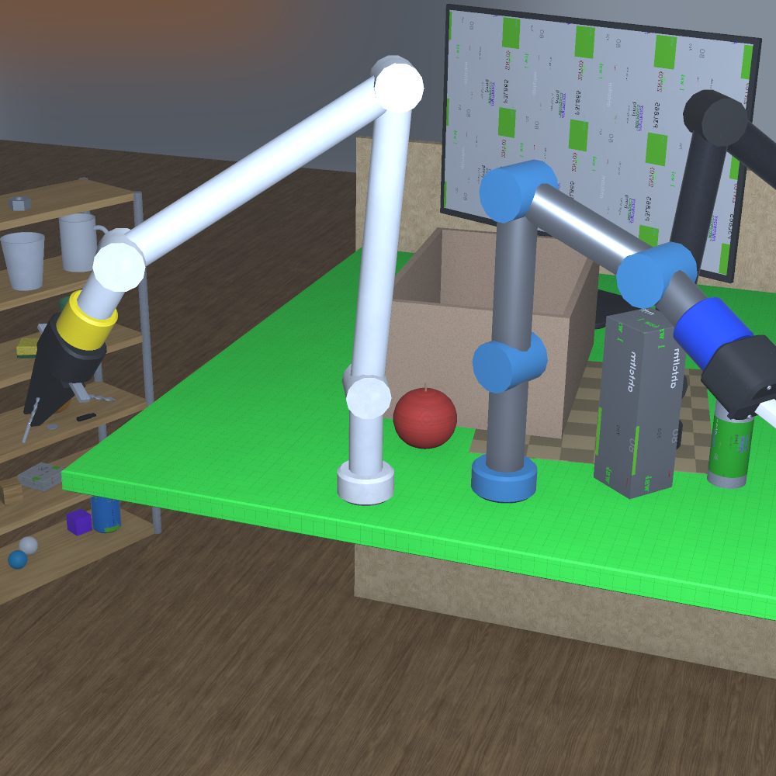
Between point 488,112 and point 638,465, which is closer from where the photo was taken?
point 638,465

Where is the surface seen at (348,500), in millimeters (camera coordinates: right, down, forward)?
(-47, 134, 1564)

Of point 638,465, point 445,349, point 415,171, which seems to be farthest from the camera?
point 415,171

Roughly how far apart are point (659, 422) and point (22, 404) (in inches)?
105.89

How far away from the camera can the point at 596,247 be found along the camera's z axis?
142.6 cm

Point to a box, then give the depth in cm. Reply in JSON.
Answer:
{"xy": [639, 403], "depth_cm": 154.0}

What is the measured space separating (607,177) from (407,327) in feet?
1.906

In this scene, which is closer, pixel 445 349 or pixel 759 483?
pixel 759 483

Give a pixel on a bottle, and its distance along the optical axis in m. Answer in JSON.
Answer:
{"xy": [729, 450], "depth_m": 1.599}

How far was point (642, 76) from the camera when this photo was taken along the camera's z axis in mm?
2050

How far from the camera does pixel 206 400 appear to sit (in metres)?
1.860

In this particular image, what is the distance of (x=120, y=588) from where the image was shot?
114.63 inches

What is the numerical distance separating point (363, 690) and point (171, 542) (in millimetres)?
748

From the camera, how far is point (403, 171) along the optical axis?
143.7 centimetres

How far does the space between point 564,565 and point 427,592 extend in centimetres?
140.0

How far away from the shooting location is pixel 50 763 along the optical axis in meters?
2.353

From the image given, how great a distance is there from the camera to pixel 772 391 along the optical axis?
1323mm

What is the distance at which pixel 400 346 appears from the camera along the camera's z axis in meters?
1.760

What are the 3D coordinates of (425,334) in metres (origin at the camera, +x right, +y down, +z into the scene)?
(0.050, -0.072, 1.744)
